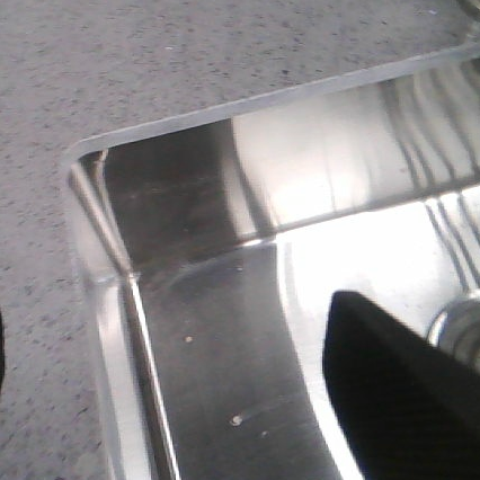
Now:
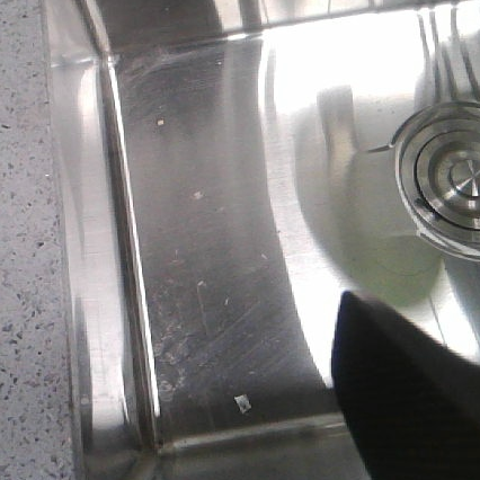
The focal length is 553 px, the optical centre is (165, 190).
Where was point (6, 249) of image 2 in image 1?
out of view
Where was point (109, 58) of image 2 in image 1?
[131, 274]
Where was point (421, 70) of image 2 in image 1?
[440, 260]
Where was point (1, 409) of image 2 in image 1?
out of view
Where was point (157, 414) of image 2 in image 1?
out of view
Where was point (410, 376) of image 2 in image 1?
on the gripper
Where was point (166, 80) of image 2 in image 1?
[189, 292]
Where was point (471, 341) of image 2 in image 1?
out of view
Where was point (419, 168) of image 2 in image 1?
hidden
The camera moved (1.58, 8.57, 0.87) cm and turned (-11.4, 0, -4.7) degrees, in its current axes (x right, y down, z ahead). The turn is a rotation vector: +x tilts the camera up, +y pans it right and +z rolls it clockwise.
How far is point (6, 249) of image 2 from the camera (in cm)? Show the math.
In image 1: out of view, so can't triangulate
Depth: about 23.2 cm
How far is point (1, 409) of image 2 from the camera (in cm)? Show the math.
In image 1: out of view, so can't triangulate
Depth: about 21.2 cm
